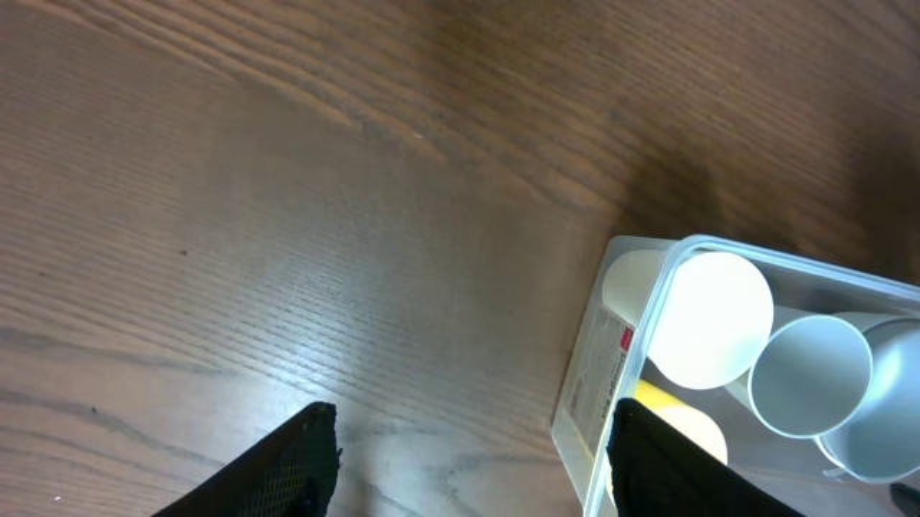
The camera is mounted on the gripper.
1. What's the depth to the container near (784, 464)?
0.392 m
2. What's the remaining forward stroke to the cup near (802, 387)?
0.161 m
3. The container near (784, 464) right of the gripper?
yes
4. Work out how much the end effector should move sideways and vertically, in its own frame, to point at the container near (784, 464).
right: 0.272 m, down: 0.257 m
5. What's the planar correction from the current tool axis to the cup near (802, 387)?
right: 0.219 m, down: 0.133 m
